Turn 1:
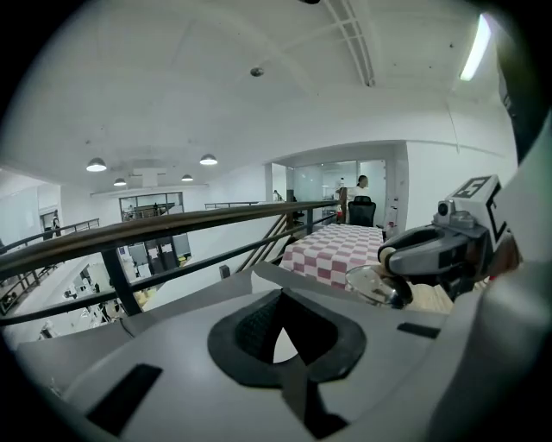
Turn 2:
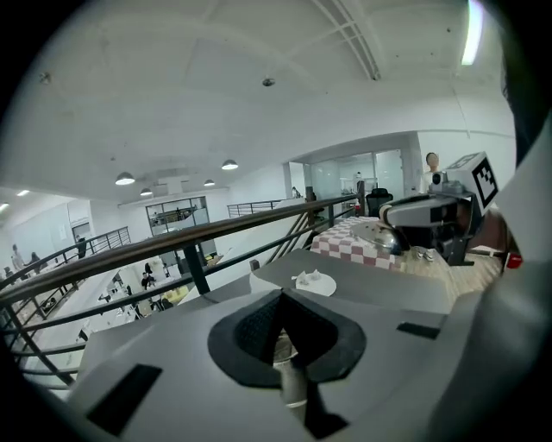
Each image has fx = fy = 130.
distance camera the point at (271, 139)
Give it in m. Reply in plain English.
It's 3.66 m away.

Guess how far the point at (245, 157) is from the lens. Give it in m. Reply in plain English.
I'd say 4.68 m.

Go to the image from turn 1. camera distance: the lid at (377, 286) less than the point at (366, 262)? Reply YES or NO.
YES

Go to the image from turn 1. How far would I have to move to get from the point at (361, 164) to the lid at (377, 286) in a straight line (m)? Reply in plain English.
I'd say 4.93 m.

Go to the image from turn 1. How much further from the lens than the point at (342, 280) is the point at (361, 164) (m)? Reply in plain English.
3.05 m, approximately.

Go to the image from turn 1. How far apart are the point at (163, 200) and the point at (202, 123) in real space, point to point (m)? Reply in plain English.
Estimated: 4.15 m.

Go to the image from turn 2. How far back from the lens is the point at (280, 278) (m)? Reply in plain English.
0.57 m from the camera.

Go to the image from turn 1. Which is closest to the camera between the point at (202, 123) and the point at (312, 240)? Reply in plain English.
The nearer one is the point at (312, 240).

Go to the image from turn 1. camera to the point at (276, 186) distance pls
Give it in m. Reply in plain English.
Depth: 4.87 m.

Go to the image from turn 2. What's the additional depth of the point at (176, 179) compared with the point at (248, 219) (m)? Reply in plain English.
3.95 m.

